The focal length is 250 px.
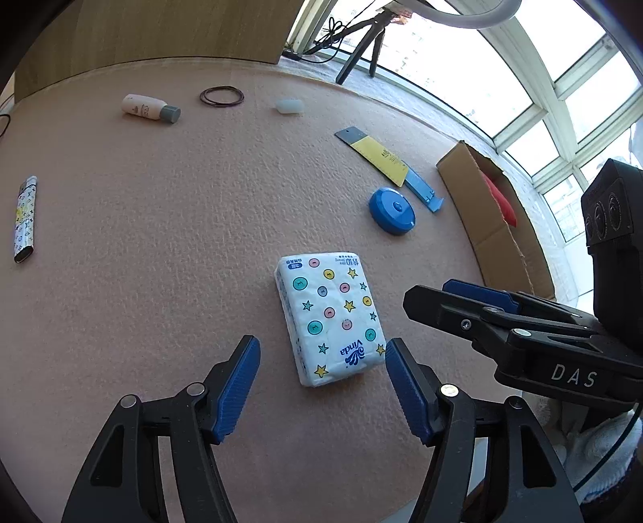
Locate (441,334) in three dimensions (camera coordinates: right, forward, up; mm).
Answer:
(109, 204, -55)

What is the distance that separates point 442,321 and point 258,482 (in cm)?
13.7

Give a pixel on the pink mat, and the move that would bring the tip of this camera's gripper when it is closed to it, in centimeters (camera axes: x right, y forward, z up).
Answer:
(160, 241), offset (-10.5, 0.4, 5.6)

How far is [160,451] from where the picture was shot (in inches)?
3.47

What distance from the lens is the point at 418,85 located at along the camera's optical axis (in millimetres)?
525

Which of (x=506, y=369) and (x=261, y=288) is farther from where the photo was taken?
(x=261, y=288)

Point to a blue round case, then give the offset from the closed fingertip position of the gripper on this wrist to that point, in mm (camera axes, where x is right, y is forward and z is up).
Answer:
(392, 211), offset (64, 86, 92)

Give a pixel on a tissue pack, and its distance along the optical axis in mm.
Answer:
[330,317], 134 mm

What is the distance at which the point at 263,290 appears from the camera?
0.503 feet

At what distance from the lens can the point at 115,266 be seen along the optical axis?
115 millimetres

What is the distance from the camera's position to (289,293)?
133 millimetres

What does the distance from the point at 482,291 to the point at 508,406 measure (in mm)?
112

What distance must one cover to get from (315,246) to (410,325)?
0.100 metres

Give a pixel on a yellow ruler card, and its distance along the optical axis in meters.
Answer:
(373,155), 0.264 meters

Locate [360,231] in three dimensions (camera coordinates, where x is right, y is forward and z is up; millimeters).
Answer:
(32, 209, 37)

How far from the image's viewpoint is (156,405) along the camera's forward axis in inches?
2.43

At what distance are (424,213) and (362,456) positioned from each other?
0.251 meters

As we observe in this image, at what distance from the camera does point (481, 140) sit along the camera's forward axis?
27.97 inches

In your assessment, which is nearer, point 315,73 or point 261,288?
point 261,288

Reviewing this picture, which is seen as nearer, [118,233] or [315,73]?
[118,233]

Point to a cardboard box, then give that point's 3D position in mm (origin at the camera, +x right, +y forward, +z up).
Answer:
[494, 225], at (214, 251, 62)

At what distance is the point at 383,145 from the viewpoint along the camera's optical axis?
293 mm
